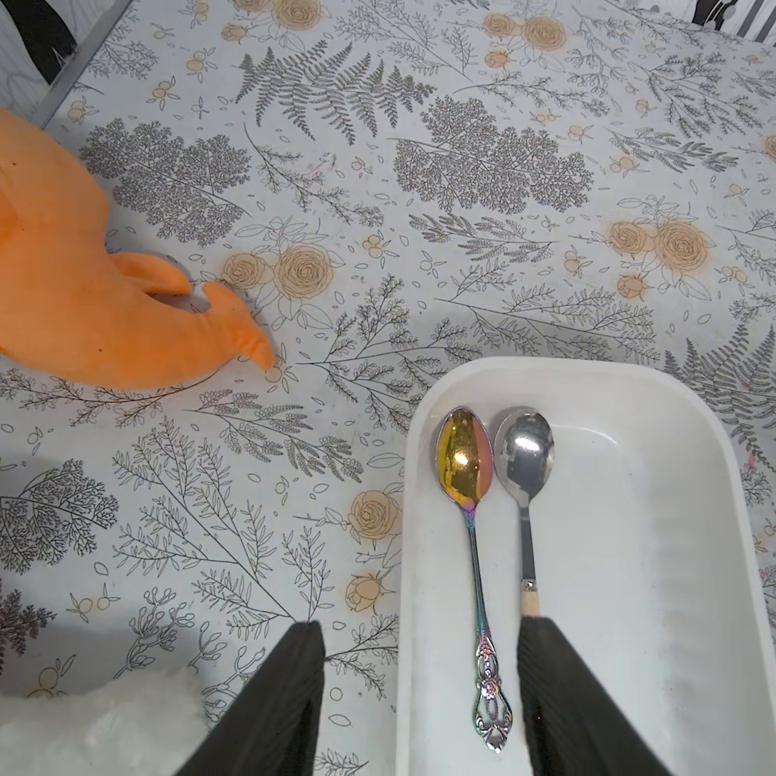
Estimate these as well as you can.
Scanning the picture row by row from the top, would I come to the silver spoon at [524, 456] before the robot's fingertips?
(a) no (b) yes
(b) yes

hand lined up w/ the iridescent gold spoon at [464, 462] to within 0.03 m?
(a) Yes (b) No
(b) No

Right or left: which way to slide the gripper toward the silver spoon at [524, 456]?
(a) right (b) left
(a) right

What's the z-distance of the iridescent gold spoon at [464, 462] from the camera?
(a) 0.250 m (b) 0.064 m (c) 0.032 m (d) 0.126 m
(a) 0.250 m

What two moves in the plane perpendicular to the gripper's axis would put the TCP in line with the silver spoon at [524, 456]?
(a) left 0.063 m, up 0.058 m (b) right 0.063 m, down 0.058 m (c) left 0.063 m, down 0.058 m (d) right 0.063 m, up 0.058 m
(b) right 0.063 m, down 0.058 m

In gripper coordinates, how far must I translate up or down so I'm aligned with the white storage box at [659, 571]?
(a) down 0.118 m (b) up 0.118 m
(a) down 0.118 m

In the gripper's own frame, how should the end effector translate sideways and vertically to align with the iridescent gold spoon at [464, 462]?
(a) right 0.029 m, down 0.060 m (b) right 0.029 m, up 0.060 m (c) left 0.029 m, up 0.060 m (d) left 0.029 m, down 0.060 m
(a) right 0.029 m, down 0.060 m

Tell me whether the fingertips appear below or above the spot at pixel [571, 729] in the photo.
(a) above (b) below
(a) above

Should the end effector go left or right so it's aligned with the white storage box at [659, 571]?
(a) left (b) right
(b) right

